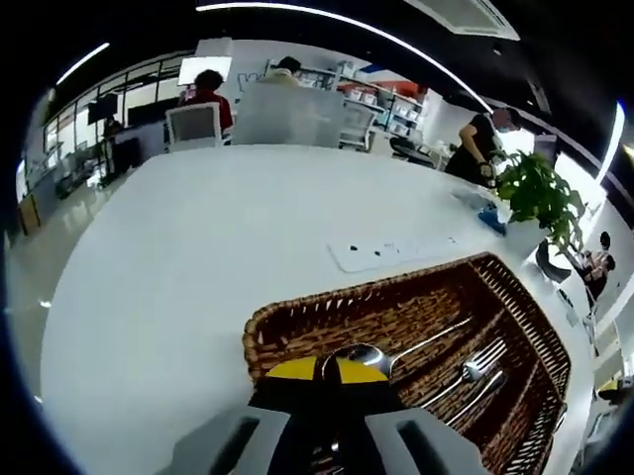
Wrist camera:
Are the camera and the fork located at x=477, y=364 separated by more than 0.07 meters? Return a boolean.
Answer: true
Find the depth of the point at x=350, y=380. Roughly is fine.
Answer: 0.08 meters
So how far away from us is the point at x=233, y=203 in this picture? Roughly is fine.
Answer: 0.31 meters
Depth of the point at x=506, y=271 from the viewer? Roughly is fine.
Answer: 0.24 meters
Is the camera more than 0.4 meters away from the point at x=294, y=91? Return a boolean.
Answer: true
